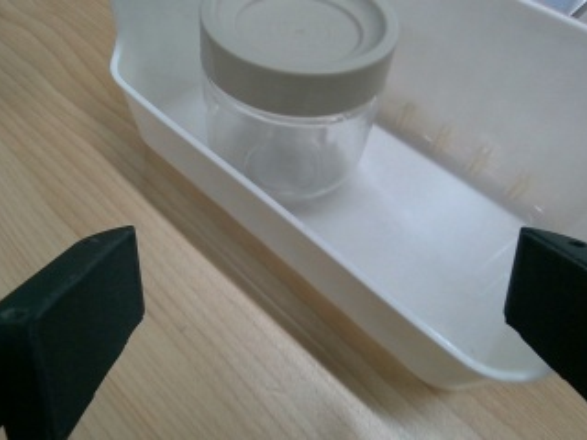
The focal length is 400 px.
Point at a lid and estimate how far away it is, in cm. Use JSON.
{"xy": [298, 52], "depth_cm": 14.7}
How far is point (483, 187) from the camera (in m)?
0.23
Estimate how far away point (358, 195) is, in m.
0.22
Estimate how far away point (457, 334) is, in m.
0.18
